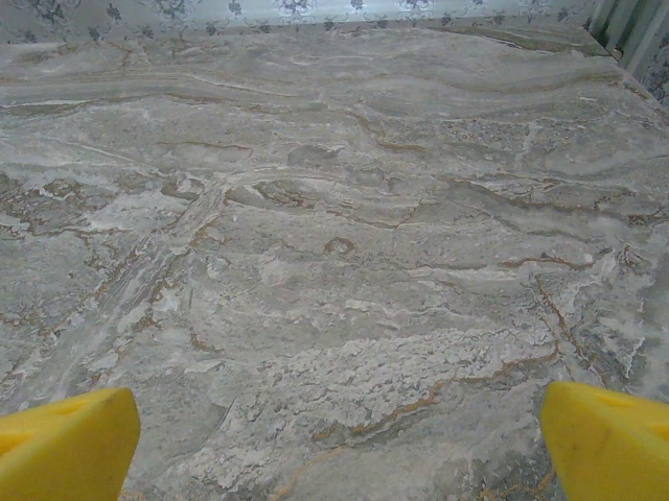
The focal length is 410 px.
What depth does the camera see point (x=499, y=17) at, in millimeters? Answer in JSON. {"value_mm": 394}
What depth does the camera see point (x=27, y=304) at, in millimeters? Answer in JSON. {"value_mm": 193}
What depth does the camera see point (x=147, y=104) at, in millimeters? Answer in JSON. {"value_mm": 305}
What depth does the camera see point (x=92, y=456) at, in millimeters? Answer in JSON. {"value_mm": 78}
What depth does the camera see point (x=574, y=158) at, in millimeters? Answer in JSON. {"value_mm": 252}
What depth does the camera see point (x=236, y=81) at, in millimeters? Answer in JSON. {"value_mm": 323}
